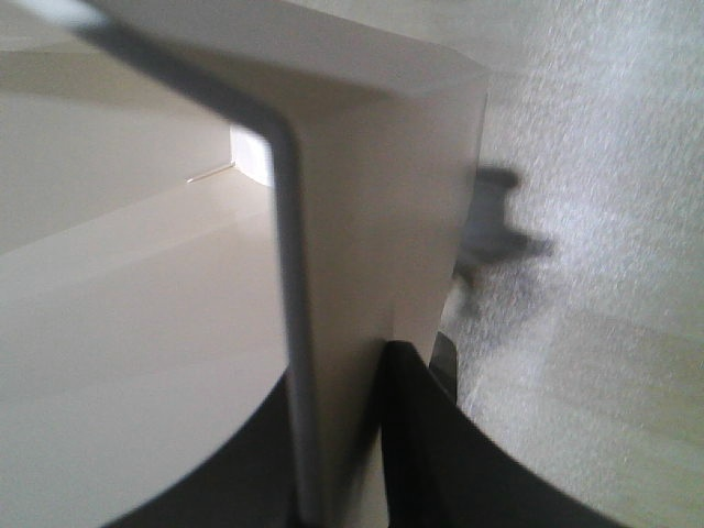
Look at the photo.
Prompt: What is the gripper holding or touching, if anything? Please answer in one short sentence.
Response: The dark gripper seems to be gripping the wall of a pale, hollow, box-like object.

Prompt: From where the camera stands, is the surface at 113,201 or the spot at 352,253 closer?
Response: The spot at 352,253.

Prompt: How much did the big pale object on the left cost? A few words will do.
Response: Can't tell from the photo.

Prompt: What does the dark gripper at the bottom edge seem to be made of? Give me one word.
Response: Plastic

